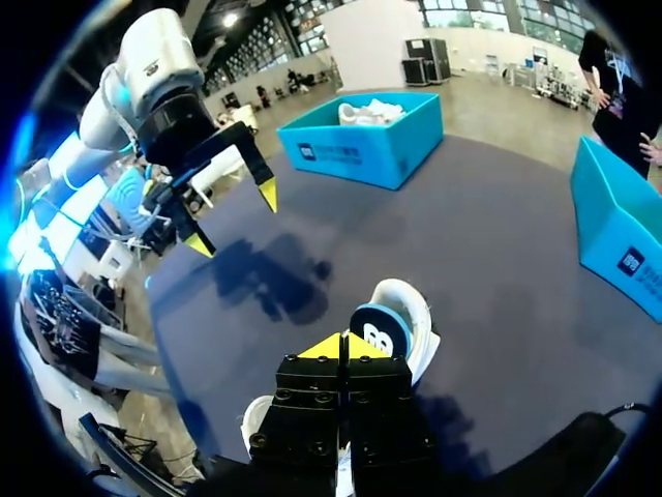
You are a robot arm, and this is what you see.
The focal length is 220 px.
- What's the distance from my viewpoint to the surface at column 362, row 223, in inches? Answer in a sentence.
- The range from the camera to the surface at column 362, row 223 is 15.9 inches.
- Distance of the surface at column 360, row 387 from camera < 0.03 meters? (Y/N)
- N
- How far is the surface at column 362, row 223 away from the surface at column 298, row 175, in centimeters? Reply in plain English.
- Straight-line distance, the surface at column 362, row 223 to the surface at column 298, row 175: 31.0 centimeters.
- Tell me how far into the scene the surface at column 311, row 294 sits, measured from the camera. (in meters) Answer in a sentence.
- The surface at column 311, row 294 sits 0.338 meters from the camera.
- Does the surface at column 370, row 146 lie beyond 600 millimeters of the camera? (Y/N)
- N
